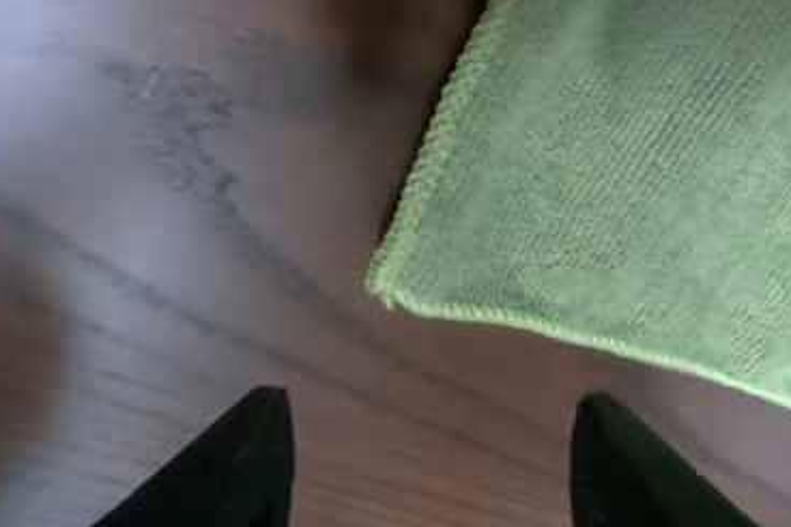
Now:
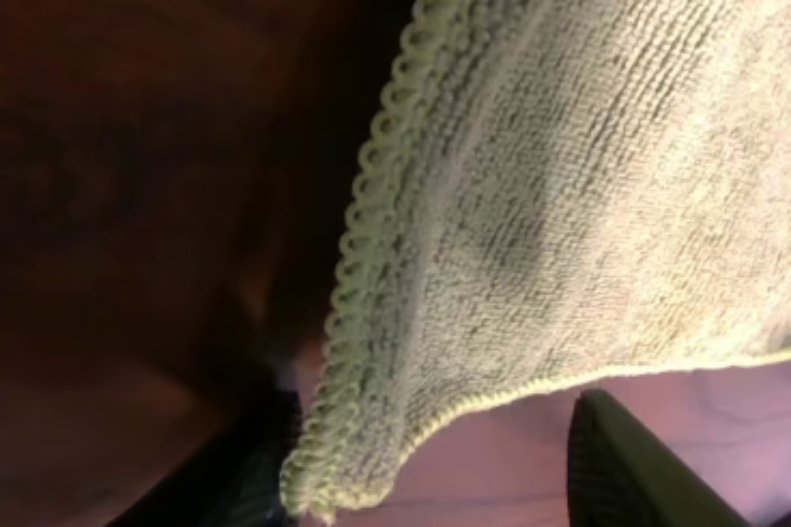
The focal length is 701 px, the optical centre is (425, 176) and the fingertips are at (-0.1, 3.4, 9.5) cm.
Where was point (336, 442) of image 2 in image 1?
[399, 252]
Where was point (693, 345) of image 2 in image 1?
out of view
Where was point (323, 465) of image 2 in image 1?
[390, 265]
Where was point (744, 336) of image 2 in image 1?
out of view
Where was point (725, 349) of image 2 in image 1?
out of view
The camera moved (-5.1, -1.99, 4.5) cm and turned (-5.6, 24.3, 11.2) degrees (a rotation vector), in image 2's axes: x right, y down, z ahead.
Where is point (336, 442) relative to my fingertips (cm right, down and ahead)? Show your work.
Match in image 1: (399, 252)
Lens distortion: small
Corrected for the turn = (399, 252) rotated by (5.6, -24.3, -11.2) degrees = (91, 223)
Disparity in x = 91 − 336 = -245 px
Pixels from centre = 91 − 425 = -334 px
Depth = (focal length × move right − pixels from centre × move ahead) ÷ disparity = (701 × (-5.1) − (-334) × 4.5) ÷ (-245) = (-3575.1 − (-1503)) ÷ (-245) = -2072.1 ÷ (-245) = 8.5 cm
Right of the camera = (x − centre x) × depth ÷ focal length = (336 − 425) × 8.5 ÷ 701 = -1.1 cm
Down from the camera = (y − centre y) × depth ÷ focal length = (442 − 176) × 8.5 ÷ 701 = 3.2 cm
From the fingertips = (right, down, depth) − fingertips = (-1.1, 3.2, 8.5) − (-0.1, 3.4, 9.5) = (-1.0, -0.2, -1.0) cm
Between the fingers? yes
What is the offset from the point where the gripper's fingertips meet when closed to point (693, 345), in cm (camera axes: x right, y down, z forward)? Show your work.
Match in image 1: out of view, so can't triangulate
Depth ≈ 16.9 cm
Right of the camera = (x − centre x) × depth ÷ focal length = (693 − 425) × 16.9 ÷ 701 = 6.5 cm
Down from the camera = (y − centre y) × depth ÷ focal length = (345 − 176) × 16.9 ÷ 701 = 4.1 cm
From the fingertips = (right, down, depth) − fingertips = (6.5, 4.1, 16.9) − (-0.1, 3.4, 9.5) = (6.6, 0.7, 7.4) cm
Between the fingers? no
